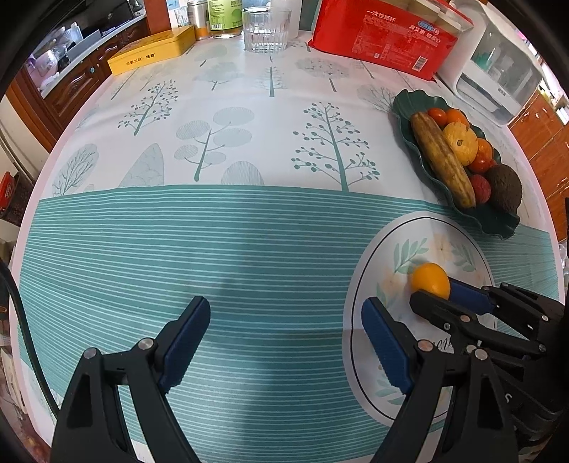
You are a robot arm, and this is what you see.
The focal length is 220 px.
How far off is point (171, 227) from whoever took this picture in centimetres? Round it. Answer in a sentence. The image puts point (171, 227) at a depth of 16 centimeters.
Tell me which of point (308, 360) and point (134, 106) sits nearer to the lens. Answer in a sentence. In the comparison between point (308, 360) and point (134, 106), the closer to the camera is point (308, 360).
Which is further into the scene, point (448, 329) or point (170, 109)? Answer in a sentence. Ranking point (448, 329) and point (170, 109) by depth, the farther comes out as point (170, 109).
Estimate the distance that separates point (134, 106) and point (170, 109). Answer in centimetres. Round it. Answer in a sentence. Measured point to point, point (134, 106) and point (170, 109) are 8 centimeters apart.
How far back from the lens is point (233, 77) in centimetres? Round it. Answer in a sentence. The distance between the lens and point (233, 77) is 23 centimeters.
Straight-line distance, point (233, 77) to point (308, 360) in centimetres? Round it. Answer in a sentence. Point (233, 77) and point (308, 360) are 33 centimeters apart.
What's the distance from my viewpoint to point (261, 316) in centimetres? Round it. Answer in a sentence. In this image, the depth of point (261, 316) is roughly 14 centimeters.
